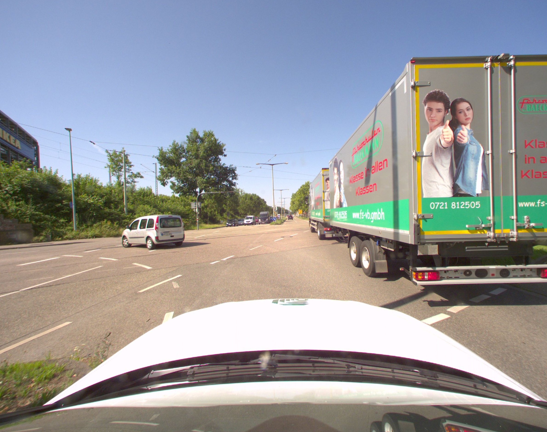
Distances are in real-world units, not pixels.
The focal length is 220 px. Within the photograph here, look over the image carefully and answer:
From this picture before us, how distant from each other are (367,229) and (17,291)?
867cm

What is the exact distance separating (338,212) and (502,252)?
4.82 m

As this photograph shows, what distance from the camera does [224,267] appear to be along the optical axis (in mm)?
7110

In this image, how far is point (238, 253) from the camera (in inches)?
381

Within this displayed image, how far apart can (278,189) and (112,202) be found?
48.4 metres

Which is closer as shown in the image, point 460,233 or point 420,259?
point 460,233

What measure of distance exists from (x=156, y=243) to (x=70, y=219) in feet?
61.6

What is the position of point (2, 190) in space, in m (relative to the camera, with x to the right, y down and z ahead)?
(-24.35, -2.30, 21.73)

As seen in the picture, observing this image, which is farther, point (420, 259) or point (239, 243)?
point (239, 243)

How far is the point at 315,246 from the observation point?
33.3 feet

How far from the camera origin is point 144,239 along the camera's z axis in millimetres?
12143

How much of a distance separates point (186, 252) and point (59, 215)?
21.2 m

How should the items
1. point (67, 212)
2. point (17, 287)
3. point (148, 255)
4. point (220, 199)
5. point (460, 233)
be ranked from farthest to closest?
point (220, 199)
point (67, 212)
point (148, 255)
point (17, 287)
point (460, 233)

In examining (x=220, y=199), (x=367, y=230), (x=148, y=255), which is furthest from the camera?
(x=220, y=199)

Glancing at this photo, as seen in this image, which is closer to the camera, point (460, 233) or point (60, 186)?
point (460, 233)

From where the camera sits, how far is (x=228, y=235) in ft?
61.8

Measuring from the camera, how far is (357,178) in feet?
18.0

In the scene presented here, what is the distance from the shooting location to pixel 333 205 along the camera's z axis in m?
8.34

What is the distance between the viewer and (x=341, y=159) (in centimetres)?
703

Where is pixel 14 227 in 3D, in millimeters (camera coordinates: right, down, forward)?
(-21203, 893, 19729)

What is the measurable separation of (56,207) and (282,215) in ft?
181

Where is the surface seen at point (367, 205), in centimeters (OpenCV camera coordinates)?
(209, -22, 480)

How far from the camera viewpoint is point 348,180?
20.0 feet
